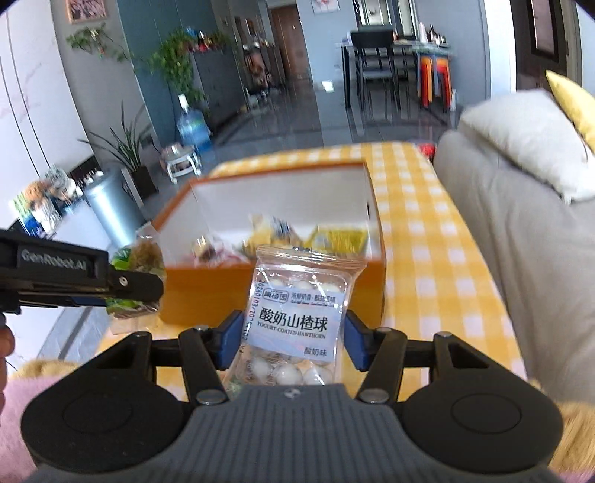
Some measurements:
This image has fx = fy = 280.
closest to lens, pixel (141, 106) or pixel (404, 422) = pixel (404, 422)
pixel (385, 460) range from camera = 36 mm
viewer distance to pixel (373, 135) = 1916 mm
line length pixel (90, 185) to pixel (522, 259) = 1703 mm
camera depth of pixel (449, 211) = 430 mm
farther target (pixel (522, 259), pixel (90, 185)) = pixel (90, 185)
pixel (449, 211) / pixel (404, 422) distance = 468 mm
